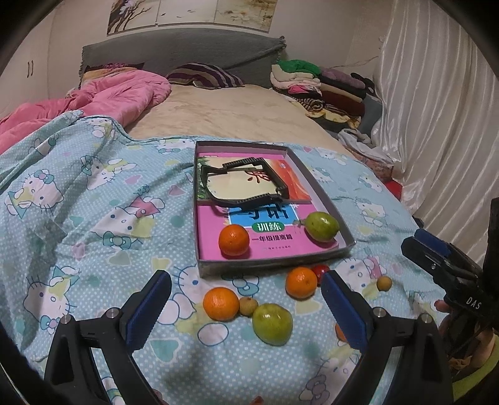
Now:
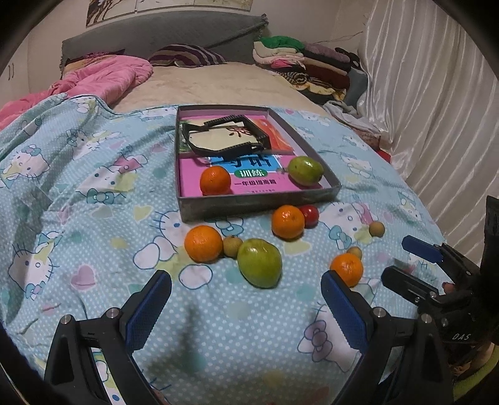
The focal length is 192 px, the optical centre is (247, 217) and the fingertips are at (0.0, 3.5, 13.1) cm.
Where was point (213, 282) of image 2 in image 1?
[229, 339]
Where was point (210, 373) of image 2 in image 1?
out of view
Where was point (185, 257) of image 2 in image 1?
[203, 316]
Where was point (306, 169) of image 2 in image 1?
[322, 227]
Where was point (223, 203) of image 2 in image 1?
[241, 265]
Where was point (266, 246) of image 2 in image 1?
[280, 313]
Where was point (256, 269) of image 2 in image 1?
[269, 333]
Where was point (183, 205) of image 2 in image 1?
[203, 266]
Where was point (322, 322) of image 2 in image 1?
[322, 376]
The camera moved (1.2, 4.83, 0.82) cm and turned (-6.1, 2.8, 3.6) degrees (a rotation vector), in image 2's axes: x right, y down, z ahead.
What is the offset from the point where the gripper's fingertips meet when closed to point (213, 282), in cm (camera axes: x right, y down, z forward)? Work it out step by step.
In image 1: (229, 339)
Lens distortion: too large to triangulate
Estimated depth: about 17.0 cm
Right of the camera: about -3.1 cm
Down from the camera: about 6.0 cm
From the fingertips = (right, down, depth) - fingertips = (-3.1, 6.0, 17.0) - (0.0, 3.5, 13.1) = (-3.1, 2.5, 3.9) cm
Would the fingertips close on that exact spot? no
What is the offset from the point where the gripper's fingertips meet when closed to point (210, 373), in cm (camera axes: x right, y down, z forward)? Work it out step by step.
In image 1: out of view, so can't triangulate
Estimated depth: about 11.4 cm
Right of the camera: about -3.0 cm
Down from the camera: about 12.5 cm
From the fingertips = (right, down, depth) - fingertips = (-3.0, 12.5, 11.4) - (0.0, 3.5, 13.1) = (-3.0, 9.0, -1.7) cm
Would the fingertips close on that exact spot? no
